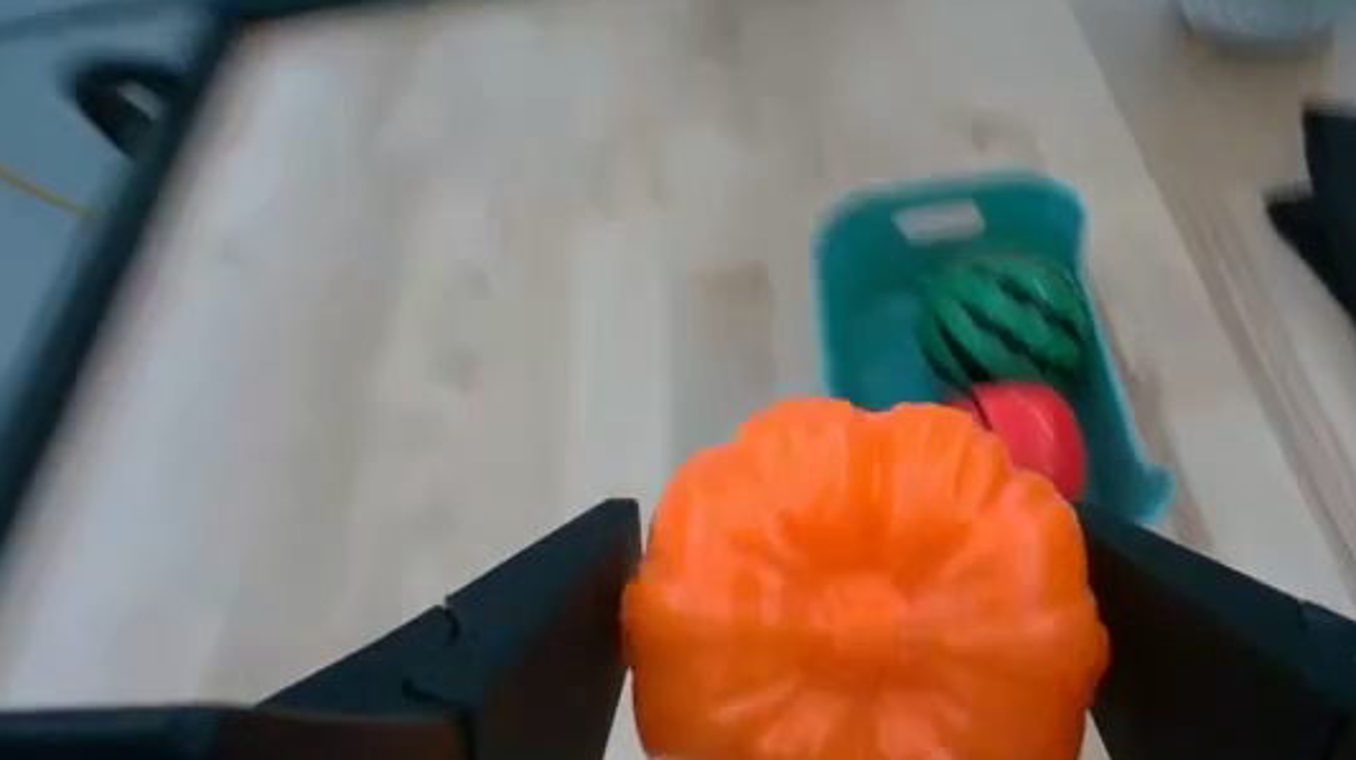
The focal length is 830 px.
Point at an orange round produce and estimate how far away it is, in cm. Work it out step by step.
Location: (866, 636)
Endpoints: (624, 624), (1100, 624)
Span in the image = 1100 − 624 = 476 px
Physical span ≈ 5.0 cm
Depth = focal length × physical span ÷ span in the image = 830 × 5.0 ÷ 476 = 8.7 cm
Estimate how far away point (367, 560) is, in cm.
33.3
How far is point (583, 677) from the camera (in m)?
0.083
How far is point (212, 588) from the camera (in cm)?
33.5
